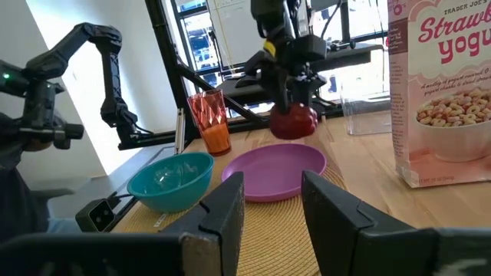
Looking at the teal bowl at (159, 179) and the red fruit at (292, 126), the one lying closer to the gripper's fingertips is the red fruit.
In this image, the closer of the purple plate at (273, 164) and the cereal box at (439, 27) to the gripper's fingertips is the cereal box.
